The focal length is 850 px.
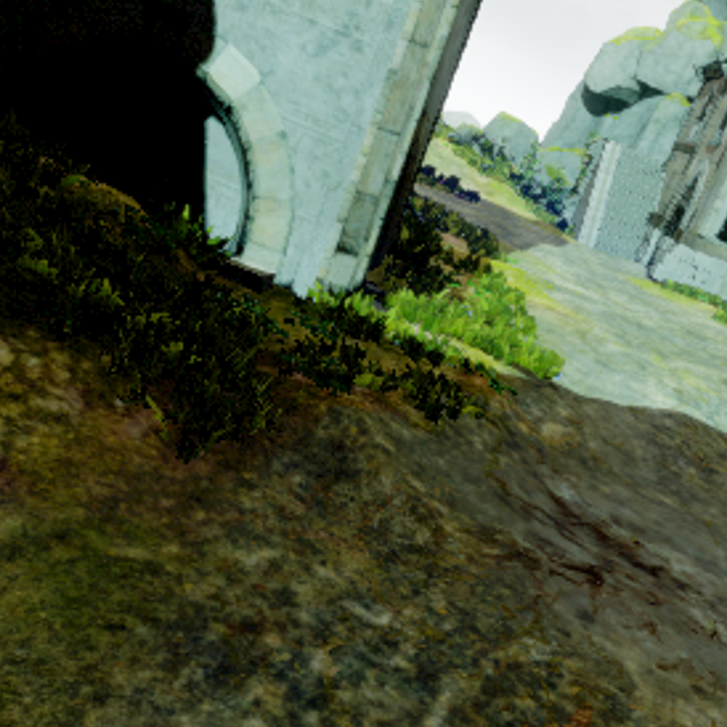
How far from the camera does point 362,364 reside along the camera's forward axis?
307 inches

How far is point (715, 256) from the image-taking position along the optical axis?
26.5 metres

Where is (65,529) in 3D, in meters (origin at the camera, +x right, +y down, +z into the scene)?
(-1.70, 0.98, 5.04)

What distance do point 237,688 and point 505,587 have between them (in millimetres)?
2331

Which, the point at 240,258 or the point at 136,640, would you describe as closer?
the point at 136,640

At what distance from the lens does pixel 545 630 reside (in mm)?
5606

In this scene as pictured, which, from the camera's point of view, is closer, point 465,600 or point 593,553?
point 465,600

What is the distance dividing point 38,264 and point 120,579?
2922 mm

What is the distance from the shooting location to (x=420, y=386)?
7917 mm

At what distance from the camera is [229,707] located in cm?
421

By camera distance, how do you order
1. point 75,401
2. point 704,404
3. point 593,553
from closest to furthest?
1. point 75,401
2. point 593,553
3. point 704,404

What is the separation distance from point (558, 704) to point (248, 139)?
6.72 meters

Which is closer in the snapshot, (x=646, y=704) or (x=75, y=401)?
(x=646, y=704)

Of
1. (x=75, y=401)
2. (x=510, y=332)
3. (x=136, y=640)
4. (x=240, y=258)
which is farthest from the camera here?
(x=510, y=332)

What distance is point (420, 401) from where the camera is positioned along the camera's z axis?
773 cm

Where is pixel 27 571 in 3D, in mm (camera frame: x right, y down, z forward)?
(-1758, 1124, 4635)

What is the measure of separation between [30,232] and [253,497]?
3247 mm

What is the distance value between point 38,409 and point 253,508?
152 cm

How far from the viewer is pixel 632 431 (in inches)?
412

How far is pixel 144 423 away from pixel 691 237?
2399cm

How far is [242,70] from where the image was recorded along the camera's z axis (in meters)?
9.19

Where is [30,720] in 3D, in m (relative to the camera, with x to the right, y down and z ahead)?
(-1.46, 1.60, 3.84)

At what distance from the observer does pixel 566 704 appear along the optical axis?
16.1 ft
